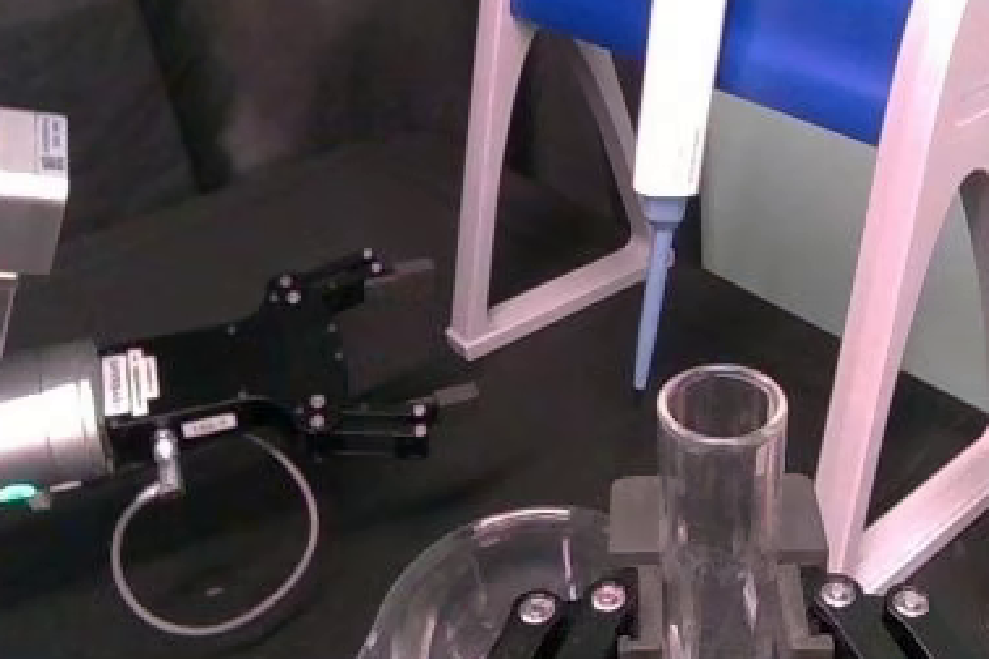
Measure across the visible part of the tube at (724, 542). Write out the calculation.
Actual span: about 1.5 cm
Edges: (663, 542), (775, 542)
Span in pixels = 775 - 663 = 112 px
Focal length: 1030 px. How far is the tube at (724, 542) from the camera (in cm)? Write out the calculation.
Depth = focal length * actual span / span in pixels = 1030 * 1.5 / 112 = 13.8 cm
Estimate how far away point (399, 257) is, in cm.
74.0
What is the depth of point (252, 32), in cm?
83.4
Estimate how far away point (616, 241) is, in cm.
74.5
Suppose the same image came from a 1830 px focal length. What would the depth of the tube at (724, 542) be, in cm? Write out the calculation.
Depth = focal length * actual span / span in pixels = 1830 * 1.5 / 112 = 24.5 cm
